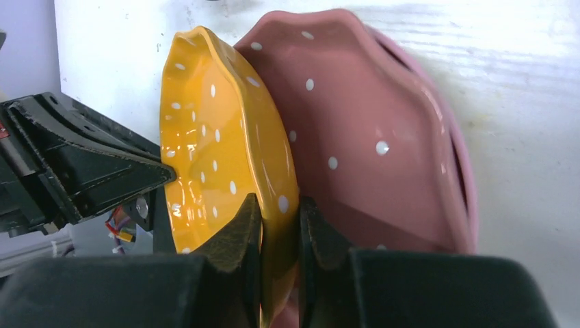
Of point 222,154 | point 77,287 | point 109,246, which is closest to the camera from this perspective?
point 77,287

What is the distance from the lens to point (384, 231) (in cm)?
14.7

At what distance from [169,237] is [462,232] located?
0.315 m

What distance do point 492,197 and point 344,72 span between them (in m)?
0.094

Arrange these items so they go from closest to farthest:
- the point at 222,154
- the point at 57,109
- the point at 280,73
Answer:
the point at 280,73 → the point at 222,154 → the point at 57,109

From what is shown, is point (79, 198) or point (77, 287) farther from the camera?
point (79, 198)

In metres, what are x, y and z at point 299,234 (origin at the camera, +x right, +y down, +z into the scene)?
(0.005, 0.030, 0.126)

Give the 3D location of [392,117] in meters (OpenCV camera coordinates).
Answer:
(0.047, -0.021, 0.133)

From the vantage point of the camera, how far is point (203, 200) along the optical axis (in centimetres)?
24.4

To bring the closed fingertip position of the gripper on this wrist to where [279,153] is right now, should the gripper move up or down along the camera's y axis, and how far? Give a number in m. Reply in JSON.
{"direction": "up", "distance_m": 0.023}

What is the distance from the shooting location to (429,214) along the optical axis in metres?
0.131

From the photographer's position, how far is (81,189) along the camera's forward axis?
9.27 inches

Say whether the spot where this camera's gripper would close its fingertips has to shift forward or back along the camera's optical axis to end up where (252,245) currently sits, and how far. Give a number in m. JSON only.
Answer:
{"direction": "back", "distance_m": 0.065}

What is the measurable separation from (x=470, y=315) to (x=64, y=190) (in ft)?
0.895

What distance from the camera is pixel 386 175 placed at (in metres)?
0.141

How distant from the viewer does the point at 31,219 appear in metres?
0.215

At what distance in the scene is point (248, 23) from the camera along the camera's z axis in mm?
227

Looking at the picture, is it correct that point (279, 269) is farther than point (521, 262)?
No

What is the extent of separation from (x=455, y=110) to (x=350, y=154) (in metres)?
0.056

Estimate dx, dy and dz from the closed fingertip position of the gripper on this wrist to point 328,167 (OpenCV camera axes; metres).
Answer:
(0.026, -0.016, 0.015)

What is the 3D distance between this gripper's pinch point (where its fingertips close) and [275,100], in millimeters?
63

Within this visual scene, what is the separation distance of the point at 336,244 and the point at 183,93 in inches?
7.39

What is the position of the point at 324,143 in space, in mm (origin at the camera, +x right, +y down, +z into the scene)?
(20, -11, 164)

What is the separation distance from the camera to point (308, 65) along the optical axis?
6.32 inches

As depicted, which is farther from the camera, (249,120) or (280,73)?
(280,73)

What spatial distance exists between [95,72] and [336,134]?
0.439m

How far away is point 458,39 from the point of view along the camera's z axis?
0.463ft
